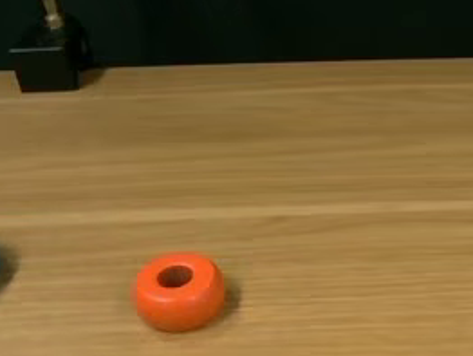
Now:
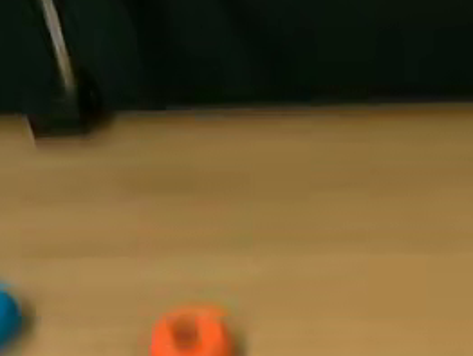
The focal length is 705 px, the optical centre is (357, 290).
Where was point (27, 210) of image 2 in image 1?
[9, 155]
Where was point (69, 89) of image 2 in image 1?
[56, 33]
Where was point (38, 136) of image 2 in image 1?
[23, 81]
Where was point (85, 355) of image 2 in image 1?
[68, 300]
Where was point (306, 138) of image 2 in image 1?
[302, 88]
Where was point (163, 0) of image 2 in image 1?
out of view
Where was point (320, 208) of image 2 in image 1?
[317, 158]
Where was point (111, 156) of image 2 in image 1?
[98, 103]
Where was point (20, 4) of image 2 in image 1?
out of view
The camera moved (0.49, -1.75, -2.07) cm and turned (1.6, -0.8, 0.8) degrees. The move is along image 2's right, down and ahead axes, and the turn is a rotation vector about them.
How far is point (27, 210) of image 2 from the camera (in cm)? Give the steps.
Match in image 1: (9, 155)
Lens distortion: small
Without the rotation = (9, 155) rotated by (-1.6, 0.8, -0.8) degrees = (21, 181)
Parallax in y = 181 - 210 = -29 px
Pixels from centre = 181 - 290 = -109 px
Depth = (focal length × move down - pixels from centre × move ahead) / parallax = (705 × (-1.75) - (-109) × (-2.07)) / (-29) = (-1233.75 - 225.63) / (-29) = -1459.38 / (-29) = 50.3 cm
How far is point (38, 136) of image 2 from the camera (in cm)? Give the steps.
Match in image 1: (23, 81)
Lens distortion: small
Without the rotation = (23, 81) rotated by (-1.6, 0.8, -0.8) degrees = (35, 108)
Parallax in y = 108 - 136 = -28 px
Pixels from centre = 108 - 290 = -182 px
Depth = (focal length × move down - pixels from centre × move ahead) / parallax = (705 × (-1.75) - (-182) × (-2.07)) / (-28) = (-1233.75 - 376.74) / (-28) = -1610.49 / (-28) = 57.5 cm
